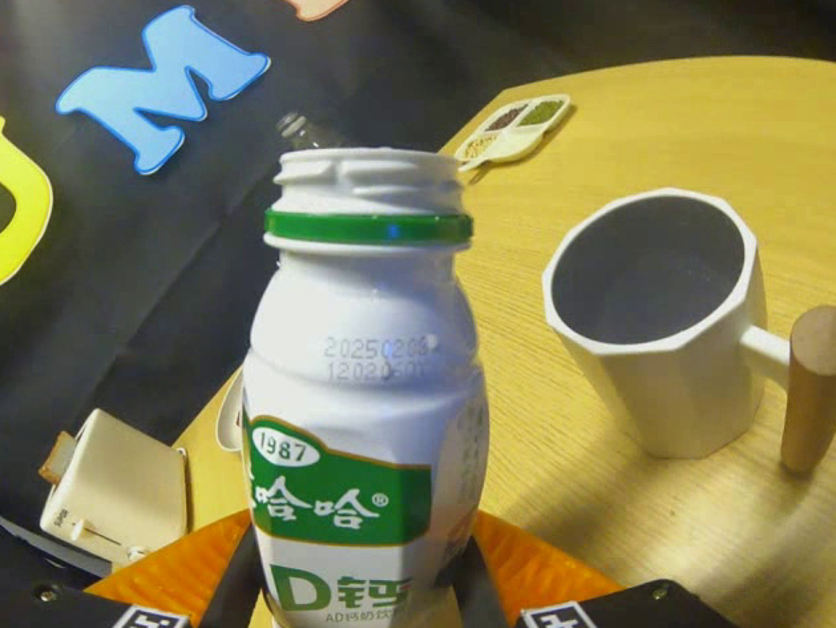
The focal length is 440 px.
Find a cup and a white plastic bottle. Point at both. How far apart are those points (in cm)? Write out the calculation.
Cup: pixel (653, 274), depth: about 15.5 cm
White plastic bottle: pixel (364, 378), depth: about 7.5 cm
Gap across the image: about 13.1 cm
Depth gap = 15.5 - 7.5 = 8.0 cm
Total distance = sqrt(gap across the image^2 + depth gap^2) = sqrt(13.1^2 + 8.0^2) = 15.3 cm
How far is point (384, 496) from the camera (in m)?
0.080
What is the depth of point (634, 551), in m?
0.146
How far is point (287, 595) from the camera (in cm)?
9.6
